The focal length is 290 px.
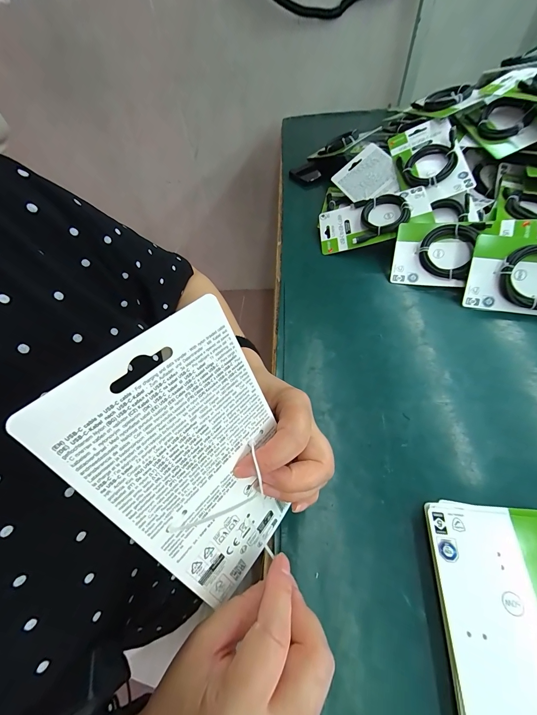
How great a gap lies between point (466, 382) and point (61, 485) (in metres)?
0.403

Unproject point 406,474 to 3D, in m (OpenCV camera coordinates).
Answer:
(0.142, 0.120, 0.299)

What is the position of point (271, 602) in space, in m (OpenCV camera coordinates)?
(0.002, 0.135, 0.160)

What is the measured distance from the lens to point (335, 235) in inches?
20.61

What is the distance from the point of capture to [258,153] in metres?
1.090

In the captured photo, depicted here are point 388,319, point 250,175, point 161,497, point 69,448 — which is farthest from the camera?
point 250,175

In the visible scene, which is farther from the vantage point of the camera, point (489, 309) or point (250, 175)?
point (250, 175)

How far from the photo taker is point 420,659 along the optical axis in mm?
220

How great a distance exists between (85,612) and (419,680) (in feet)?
0.788

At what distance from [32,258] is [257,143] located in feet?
3.763

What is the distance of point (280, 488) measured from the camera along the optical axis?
7.38 inches

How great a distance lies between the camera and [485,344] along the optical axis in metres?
0.377

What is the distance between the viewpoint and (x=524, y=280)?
40.1cm

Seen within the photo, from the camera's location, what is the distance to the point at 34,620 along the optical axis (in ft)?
0.534

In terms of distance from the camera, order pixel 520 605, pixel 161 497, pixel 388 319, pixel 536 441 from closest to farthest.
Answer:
1. pixel 161 497
2. pixel 520 605
3. pixel 536 441
4. pixel 388 319

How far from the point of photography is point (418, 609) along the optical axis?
238 millimetres

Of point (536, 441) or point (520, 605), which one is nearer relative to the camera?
point (520, 605)

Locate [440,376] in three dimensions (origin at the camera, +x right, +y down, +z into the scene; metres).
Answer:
(0.211, 0.023, 0.357)

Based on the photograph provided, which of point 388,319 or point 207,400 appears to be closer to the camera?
point 207,400

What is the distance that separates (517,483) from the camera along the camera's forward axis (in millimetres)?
278

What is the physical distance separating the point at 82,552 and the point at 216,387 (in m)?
0.137

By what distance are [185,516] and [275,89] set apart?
1163 mm

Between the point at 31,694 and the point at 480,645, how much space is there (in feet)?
0.962
